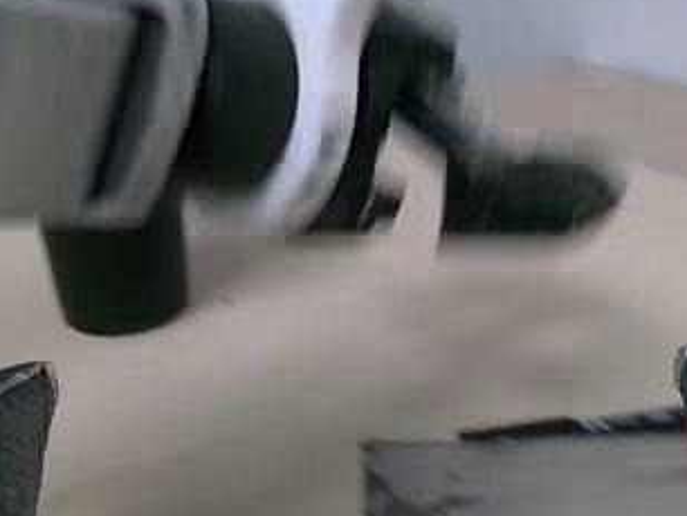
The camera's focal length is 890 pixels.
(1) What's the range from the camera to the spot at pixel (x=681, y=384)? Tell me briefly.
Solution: About 0.104 meters.
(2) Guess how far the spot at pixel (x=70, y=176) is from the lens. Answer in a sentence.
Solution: It's roughly 0.182 meters from the lens.
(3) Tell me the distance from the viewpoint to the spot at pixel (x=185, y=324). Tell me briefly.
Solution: 0.384 meters, roughly.
